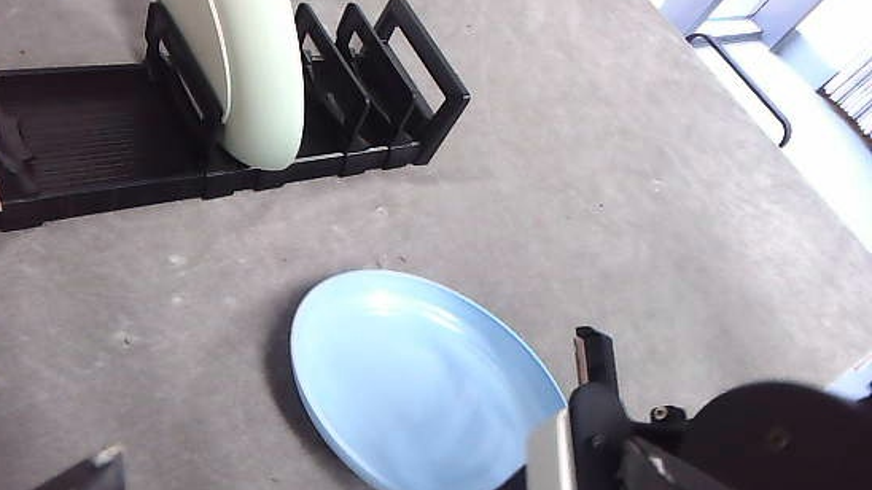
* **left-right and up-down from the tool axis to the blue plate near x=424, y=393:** right: 3.2 cm; down: 16.2 cm
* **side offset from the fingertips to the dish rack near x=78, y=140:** left: 19.9 cm
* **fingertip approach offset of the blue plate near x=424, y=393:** 32.4 cm
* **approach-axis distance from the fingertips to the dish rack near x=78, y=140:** 38.5 cm
